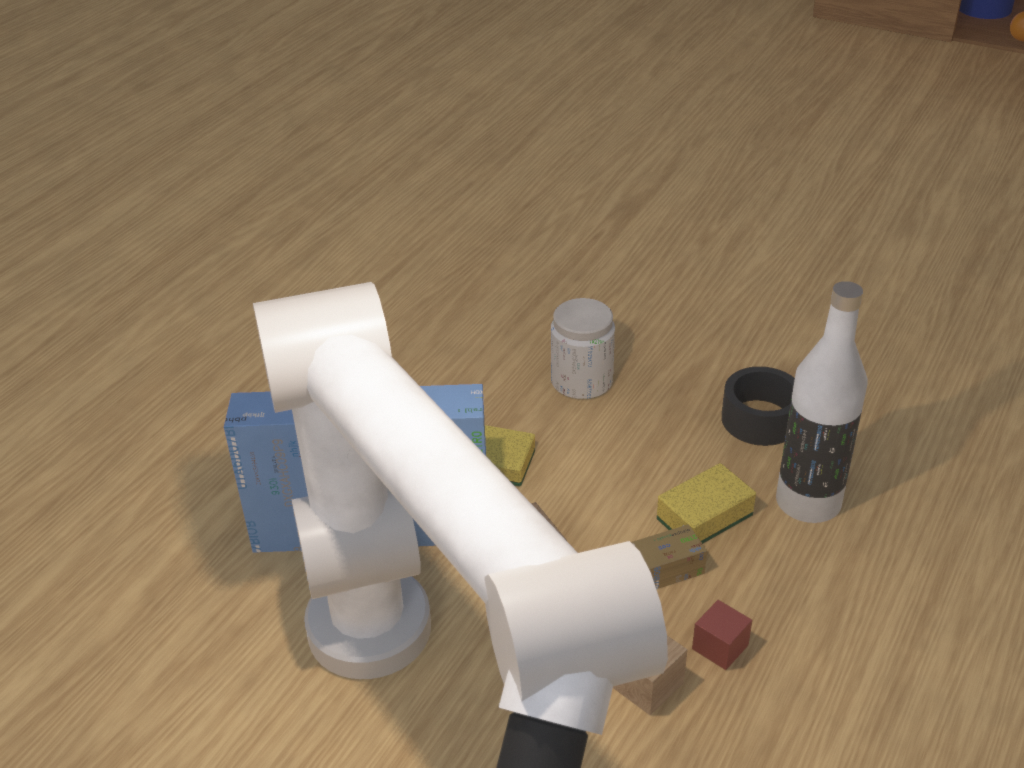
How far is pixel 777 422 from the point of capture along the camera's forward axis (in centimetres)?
147.7

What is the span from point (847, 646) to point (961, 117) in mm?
1247

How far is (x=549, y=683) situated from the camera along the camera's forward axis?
2.744 ft

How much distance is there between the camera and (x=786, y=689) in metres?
1.220

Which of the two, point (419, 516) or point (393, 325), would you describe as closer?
point (419, 516)

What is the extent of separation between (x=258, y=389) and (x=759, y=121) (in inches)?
41.90

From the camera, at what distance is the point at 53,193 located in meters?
2.017

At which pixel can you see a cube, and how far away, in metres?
(721, 634), 1.223 metres

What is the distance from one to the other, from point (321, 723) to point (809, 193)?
3.947 ft

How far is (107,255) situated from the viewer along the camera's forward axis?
186.7 centimetres

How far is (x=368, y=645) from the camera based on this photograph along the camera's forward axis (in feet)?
4.039

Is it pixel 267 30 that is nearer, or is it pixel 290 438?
pixel 290 438

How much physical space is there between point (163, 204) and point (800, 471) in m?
1.159

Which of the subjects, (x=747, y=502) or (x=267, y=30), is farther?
(x=267, y=30)

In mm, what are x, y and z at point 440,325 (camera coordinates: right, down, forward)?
(-101, -83, 1708)

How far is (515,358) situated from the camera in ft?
5.401

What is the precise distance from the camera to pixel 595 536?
138.8 cm

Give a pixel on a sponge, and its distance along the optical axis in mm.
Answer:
(707, 503), 1372 mm

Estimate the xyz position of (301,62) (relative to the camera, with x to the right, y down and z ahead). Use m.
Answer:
(-0.416, -0.635, 2.391)
